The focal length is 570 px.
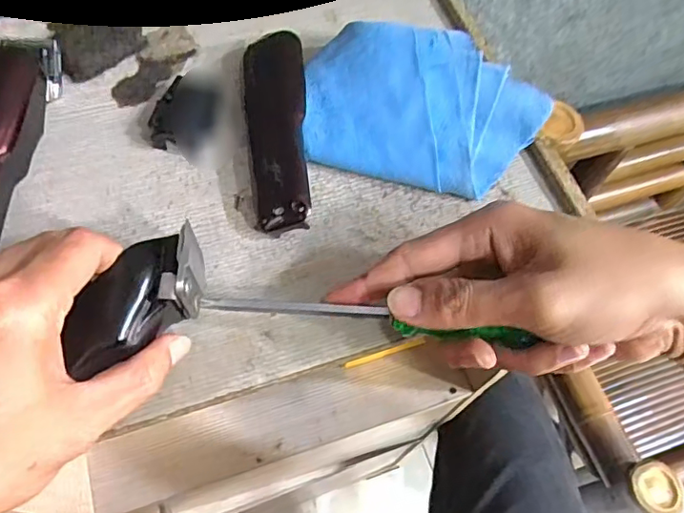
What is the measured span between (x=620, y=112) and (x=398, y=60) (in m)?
0.539

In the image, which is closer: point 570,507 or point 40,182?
point 40,182

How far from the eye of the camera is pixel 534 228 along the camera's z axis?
254mm

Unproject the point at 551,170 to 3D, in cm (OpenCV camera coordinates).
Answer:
(13.3, -5.5, 36.1)

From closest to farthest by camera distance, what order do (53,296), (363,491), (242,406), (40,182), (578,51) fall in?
1. (53,296)
2. (40,182)
3. (242,406)
4. (578,51)
5. (363,491)

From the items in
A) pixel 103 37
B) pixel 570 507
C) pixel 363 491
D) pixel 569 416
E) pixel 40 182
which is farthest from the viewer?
pixel 363 491

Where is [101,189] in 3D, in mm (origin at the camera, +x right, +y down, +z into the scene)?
(-146, -41, 345)

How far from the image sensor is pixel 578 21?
64.7 centimetres

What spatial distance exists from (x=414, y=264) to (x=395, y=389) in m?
0.331

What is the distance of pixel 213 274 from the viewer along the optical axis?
0.324m

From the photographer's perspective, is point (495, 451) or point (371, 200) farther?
point (495, 451)

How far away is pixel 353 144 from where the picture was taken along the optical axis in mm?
348

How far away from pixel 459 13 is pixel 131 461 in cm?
47.6

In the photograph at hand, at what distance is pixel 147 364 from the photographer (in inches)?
10.27

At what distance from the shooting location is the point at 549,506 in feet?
1.933

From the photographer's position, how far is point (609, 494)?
29.34 inches

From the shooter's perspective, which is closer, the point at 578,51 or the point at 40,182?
the point at 40,182

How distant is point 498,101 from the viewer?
1.157 ft

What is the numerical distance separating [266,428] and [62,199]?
0.990 feet

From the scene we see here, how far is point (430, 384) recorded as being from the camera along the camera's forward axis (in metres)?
0.580

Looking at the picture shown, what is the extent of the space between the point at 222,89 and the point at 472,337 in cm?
22.6

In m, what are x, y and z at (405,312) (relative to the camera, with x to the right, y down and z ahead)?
(0.030, 0.026, 0.265)

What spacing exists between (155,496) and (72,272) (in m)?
0.371
